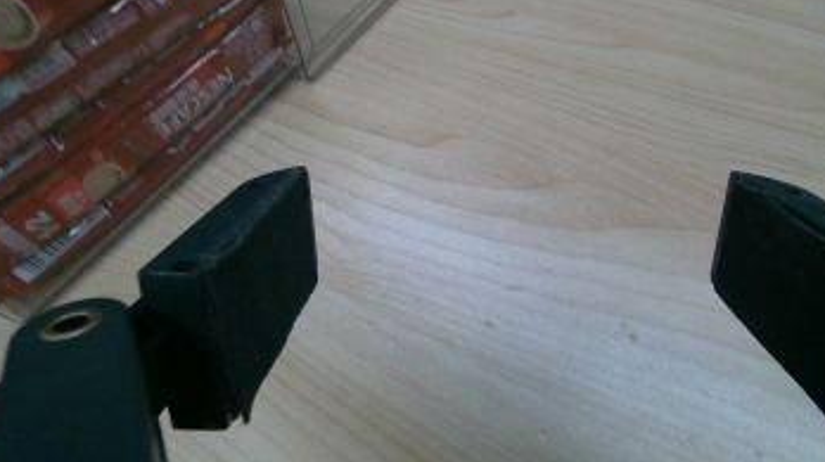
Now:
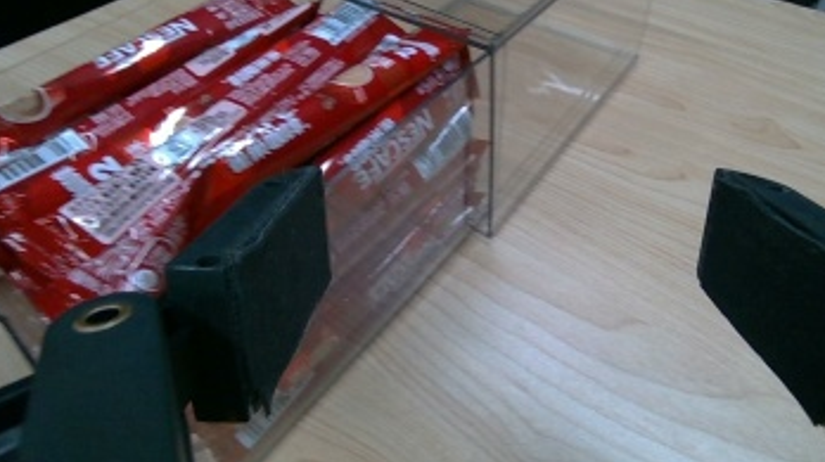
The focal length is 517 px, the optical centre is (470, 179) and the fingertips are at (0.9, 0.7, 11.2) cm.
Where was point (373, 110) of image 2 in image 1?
out of view
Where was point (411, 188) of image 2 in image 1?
out of view
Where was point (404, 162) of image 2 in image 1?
out of view
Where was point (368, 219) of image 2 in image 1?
[115, 24]
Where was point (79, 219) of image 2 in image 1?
out of view
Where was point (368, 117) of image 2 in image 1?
out of view
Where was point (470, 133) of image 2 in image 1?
out of view
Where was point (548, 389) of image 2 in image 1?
[359, 202]
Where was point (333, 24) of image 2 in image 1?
out of view
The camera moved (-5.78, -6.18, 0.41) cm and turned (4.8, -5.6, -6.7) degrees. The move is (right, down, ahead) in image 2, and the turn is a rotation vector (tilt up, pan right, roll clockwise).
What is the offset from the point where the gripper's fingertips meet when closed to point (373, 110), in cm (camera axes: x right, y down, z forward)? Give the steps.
Match in image 1: out of view, so can't triangulate
Depth by eye: about 17.0 cm
Right of the camera = (x - centre x) * depth / focal length = (373 - 470) * 17.0 / 517 = -3.2 cm
Down from the camera = (y - centre y) * depth / focal length = (110 - 179) * 17.0 / 517 = -2.3 cm
From the fingertips = (right, down, depth) - fingertips = (-3.2, -2.3, 17.0) - (0.9, 0.7, 11.2) = (-4.1, -3.0, 5.8) cm
If I closed now, would that point be between the fingertips? no
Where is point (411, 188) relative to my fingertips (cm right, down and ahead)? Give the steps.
Match in image 1: out of view, so can't triangulate
Depth by eye: about 19.0 cm
Right of the camera = (x - centre x) * depth / focal length = (411 - 470) * 19.0 / 517 = -2.2 cm
Down from the camera = (y - centre y) * depth / focal length = (188 - 179) * 19.0 / 517 = 0.3 cm
From the fingertips = (right, down, depth) - fingertips = (-2.2, 0.3, 19.0) - (0.9, 0.7, 11.2) = (-3.1, -0.4, 7.8) cm
If I closed now, would that point be between the fingertips? no
